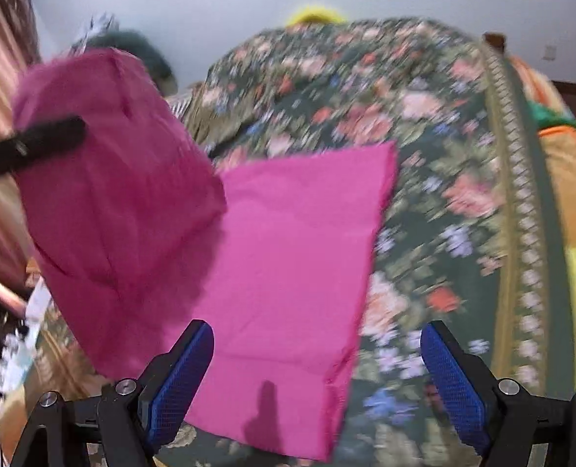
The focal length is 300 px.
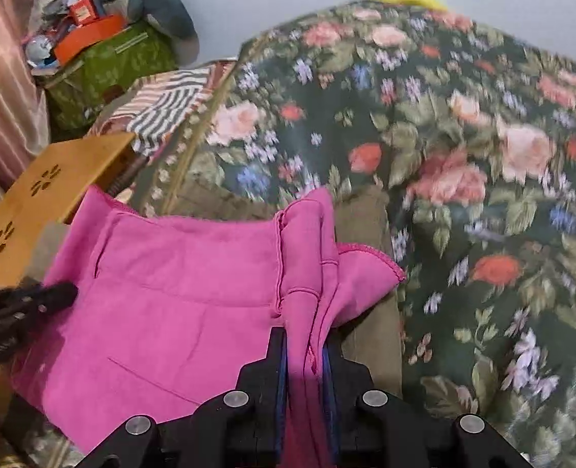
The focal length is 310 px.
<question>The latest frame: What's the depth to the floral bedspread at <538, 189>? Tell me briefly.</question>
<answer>Its depth is about 17.8 centimetres.</answer>
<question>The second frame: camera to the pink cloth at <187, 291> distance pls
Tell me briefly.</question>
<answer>Approximately 16.3 centimetres.</answer>
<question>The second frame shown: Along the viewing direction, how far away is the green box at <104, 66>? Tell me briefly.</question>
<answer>Somewhere near 90.9 centimetres.</answer>
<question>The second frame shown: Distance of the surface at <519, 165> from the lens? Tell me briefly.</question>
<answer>It's about 18.7 centimetres away.</answer>
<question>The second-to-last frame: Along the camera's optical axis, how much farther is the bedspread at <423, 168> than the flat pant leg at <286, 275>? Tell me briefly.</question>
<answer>Just about 5.3 centimetres.</answer>
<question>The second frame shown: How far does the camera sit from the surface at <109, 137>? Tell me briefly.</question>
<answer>It's 46.6 centimetres away.</answer>
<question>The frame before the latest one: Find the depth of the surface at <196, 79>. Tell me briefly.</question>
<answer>The camera is 157.8 centimetres from the surface at <196, 79>.</answer>
